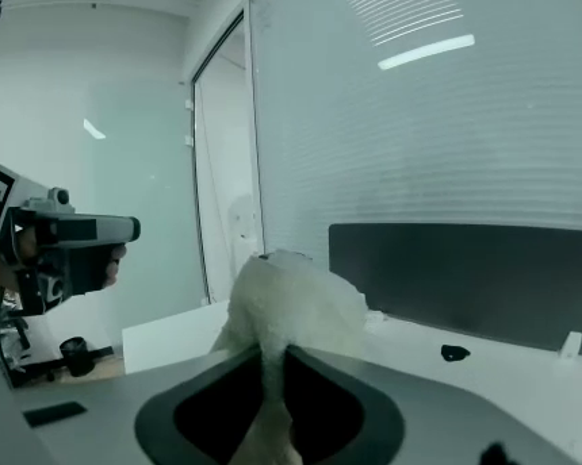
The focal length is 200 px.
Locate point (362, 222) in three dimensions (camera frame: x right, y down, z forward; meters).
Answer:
(0.208, -0.031, 0.589)

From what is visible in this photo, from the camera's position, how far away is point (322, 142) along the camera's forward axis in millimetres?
661

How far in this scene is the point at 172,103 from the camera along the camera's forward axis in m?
1.478

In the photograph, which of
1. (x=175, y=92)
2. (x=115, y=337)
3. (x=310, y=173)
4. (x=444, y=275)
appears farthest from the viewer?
(x=175, y=92)

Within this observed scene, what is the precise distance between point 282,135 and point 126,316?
1781 mm

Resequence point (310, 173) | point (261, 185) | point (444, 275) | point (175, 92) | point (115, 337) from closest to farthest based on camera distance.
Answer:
point (444, 275) < point (310, 173) < point (261, 185) < point (115, 337) < point (175, 92)

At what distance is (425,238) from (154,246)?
68.99 inches

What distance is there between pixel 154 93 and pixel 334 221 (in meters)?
1.908

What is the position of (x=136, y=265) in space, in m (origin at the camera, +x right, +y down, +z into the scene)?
(-1.243, 0.254, 1.363)

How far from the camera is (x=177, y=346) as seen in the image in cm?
40.5

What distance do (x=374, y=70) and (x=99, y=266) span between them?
2.457ft

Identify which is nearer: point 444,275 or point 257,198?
point 444,275

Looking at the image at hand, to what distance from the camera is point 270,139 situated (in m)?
0.844

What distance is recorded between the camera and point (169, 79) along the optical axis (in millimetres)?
1447

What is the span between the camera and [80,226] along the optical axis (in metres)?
0.129

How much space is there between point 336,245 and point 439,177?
1.067 feet

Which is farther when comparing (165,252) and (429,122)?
(165,252)

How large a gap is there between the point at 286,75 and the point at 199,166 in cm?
119.9

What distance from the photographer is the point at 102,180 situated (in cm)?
119.2

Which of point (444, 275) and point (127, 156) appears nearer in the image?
point (444, 275)

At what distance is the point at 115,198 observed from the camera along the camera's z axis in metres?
1.265

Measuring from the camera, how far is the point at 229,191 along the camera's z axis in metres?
2.048

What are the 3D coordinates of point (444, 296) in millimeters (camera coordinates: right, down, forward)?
(352, 139, 399)
